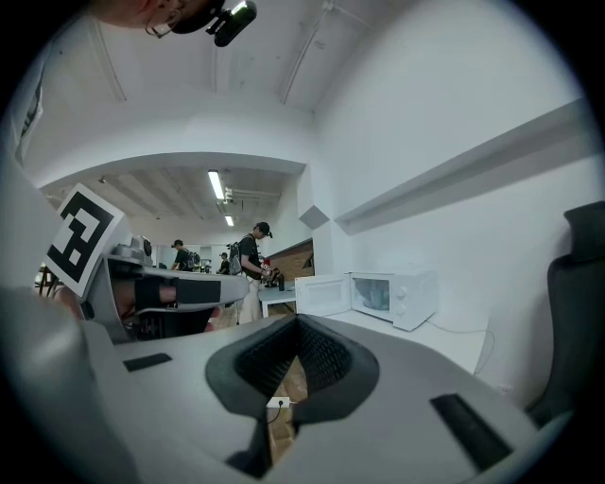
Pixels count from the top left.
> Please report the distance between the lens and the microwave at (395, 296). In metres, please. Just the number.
0.55
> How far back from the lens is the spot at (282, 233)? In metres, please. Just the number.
3.19
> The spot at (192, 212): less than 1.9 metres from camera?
nope
